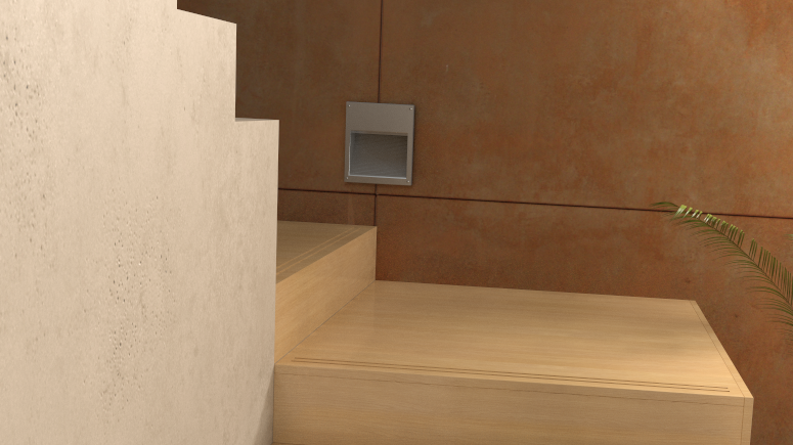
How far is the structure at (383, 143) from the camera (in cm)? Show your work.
Endpoints: (379, 103), (379, 184)
Real span ≈ 26.5 cm
Span in the image = 184 − 103 = 81 px
Focal length ≈ 910 px
Depth = focal length × real span / span in the image = 910 × 26.5 / 81 = 297.7 cm
